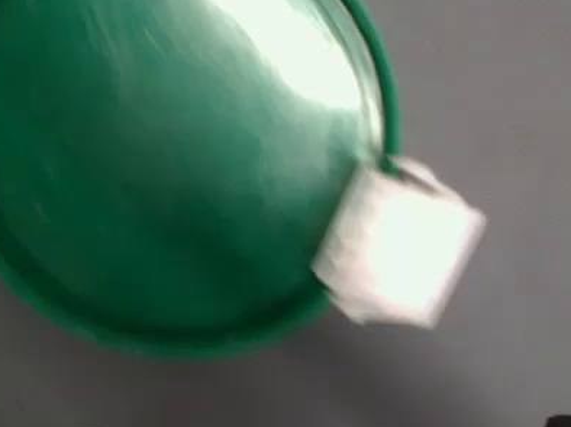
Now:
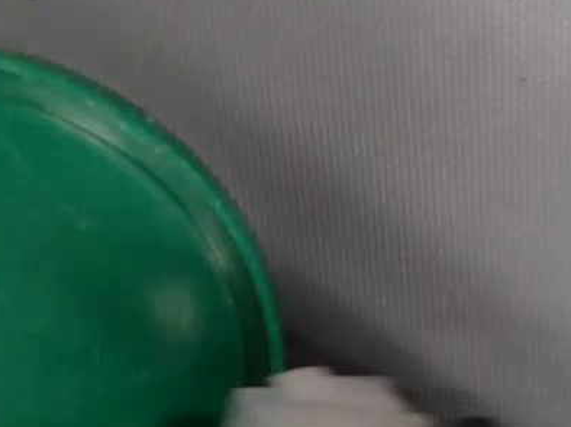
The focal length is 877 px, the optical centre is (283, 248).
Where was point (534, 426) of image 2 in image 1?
[564, 241]
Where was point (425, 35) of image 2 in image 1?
out of view
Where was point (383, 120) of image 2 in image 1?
out of view
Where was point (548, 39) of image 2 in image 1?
out of view
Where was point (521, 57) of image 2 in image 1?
out of view
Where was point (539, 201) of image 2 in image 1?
out of view
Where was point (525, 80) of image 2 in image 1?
out of view
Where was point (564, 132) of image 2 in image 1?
out of view
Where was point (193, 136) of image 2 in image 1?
out of view
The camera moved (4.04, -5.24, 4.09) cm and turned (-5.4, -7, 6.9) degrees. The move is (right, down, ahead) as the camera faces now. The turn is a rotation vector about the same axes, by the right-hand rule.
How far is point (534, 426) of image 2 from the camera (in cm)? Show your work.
Match in image 1: (564, 241)
Lens distortion: small
With the camera's turn undone = (564, 241) rotated by (5.4, 7, -6.9) degrees = (682, 113)
Parallax in y = 113 - 426 = -313 px
Pixels from centre = 113 - 248 = -135 px
Depth = (focal length × move down - pixels from centre × move ahead) / parallax = (877 × (-5.24) - (-135) × 4.09) / (-313) = (-4595.48 - (-552.15)) / (-313) = -4043.33 / (-313) = 12.9 cm
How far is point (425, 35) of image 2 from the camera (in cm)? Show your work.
Match in image 1: out of view, so can't triangulate
Depth by eye ≈ 11.3 cm
